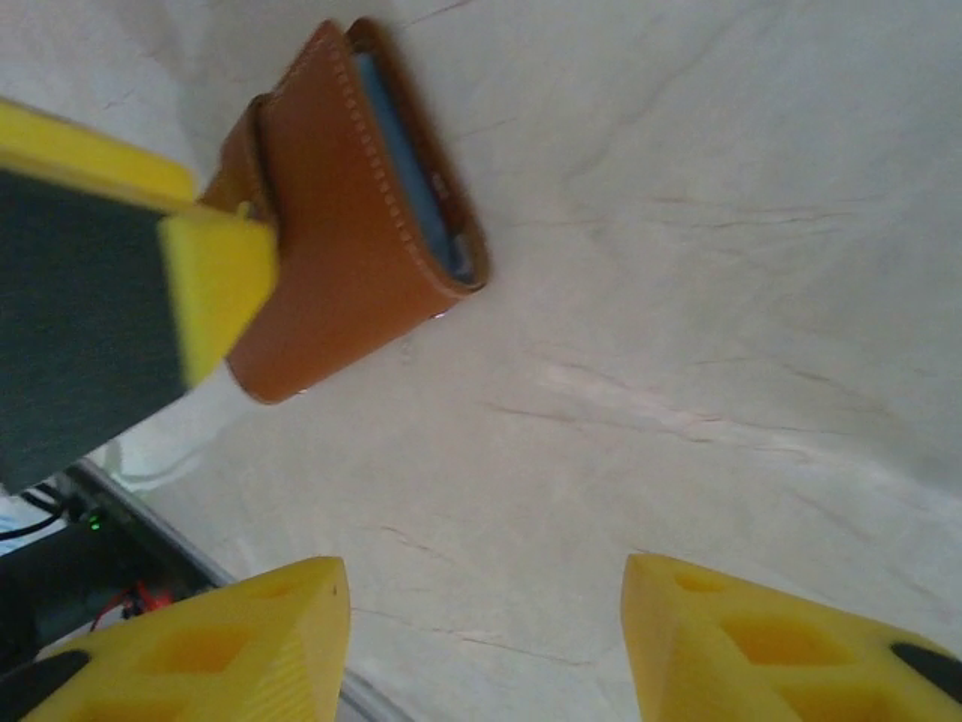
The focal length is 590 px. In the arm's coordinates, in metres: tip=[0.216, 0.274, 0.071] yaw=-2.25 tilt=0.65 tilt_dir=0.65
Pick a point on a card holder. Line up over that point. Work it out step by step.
Card holder: at (337, 224)
Where the gripper would land: (637, 445)
Error right in the picture ≈ -0.073 m
Error up in the picture ≈ 0.050 m
Picture right, in the arm's axes = (cos(yaw), sin(yaw)) = (cos(-2.25), sin(-2.25)) = (-0.628, -0.778)
Picture up, in the arm's axes = (-sin(yaw), cos(yaw)) = (0.778, -0.628)
Move = error right · picture right + error up · picture up = -0.073 · (-0.628, -0.778) + 0.050 · (0.778, -0.628) = (0.085, 0.025) m
Target = tip + move = (0.216, 0.274) + (0.085, 0.025) = (0.301, 0.299) m
Distance to move = √(0.085² + 0.025²) = 0.089 m
Already lined up (within 0.02 m)? 0.089 ≥ 0.02, so no
